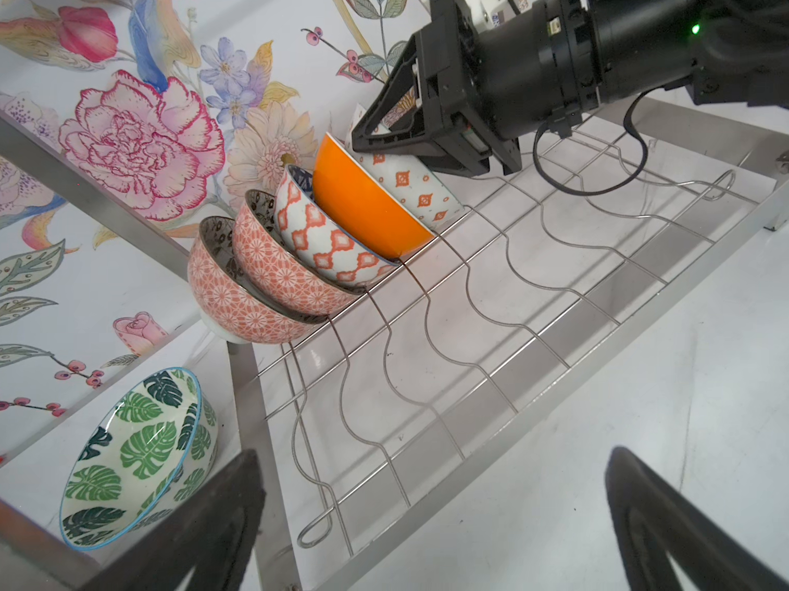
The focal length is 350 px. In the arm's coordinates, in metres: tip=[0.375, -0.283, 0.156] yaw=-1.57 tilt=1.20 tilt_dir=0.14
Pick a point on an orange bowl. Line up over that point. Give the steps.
Orange bowl: pixel (358, 204)
Going straight down, the gripper lands at: (523, 532)
Error right in the image ≈ -0.065 m
Error up in the image ≈ 0.164 m
Image right, in the arm's axes = (cos(yaw), sin(yaw)) = (cos(-1.57), sin(-1.57)) = (0.001, -1.000)
Image up, in the arm's axes = (-sin(yaw), cos(yaw)) = (1.000, 0.001)
Move = error right * image right + error up * image up = -0.065 * (0.001, -1.000) + 0.164 * (1.000, 0.001) = (0.164, 0.065) m
Target = tip + move = (0.375, -0.283) + (0.164, 0.065) = (0.539, -0.218) m
Distance to move = sqrt(0.164^2 + 0.065^2) = 0.176 m
Lined up before the move (within 0.02 m)? 0.176 >= 0.02, so no
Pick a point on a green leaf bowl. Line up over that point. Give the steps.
Green leaf bowl: pixel (146, 459)
Going straight down, the gripper lands at: (523, 532)
Error right in the image ≈ -0.324 m
Error up in the image ≈ 0.061 m
Image right, in the arm's axes = (cos(yaw), sin(yaw)) = (cos(-1.57), sin(-1.57)) = (0.001, -1.000)
Image up, in the arm's axes = (-sin(yaw), cos(yaw)) = (1.000, 0.001)
Move = error right * image right + error up * image up = -0.324 * (0.001, -1.000) + 0.061 * (1.000, 0.001) = (0.061, 0.324) m
Target = tip + move = (0.375, -0.283) + (0.061, 0.324) = (0.436, 0.041) m
Distance to move = sqrt(0.061^2 + 0.324^2) = 0.330 m
Lined up before the move (within 0.02 m)? 0.330 >= 0.02, so no
